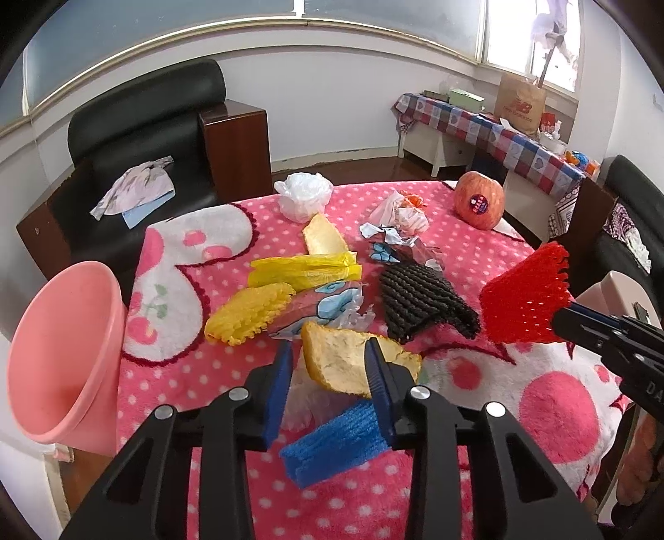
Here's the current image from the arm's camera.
The span of the white bag @ (303,195) from edge to edge is 6.5 cm.
The depth at the yellow bag @ (307,270) is 21.1 cm.
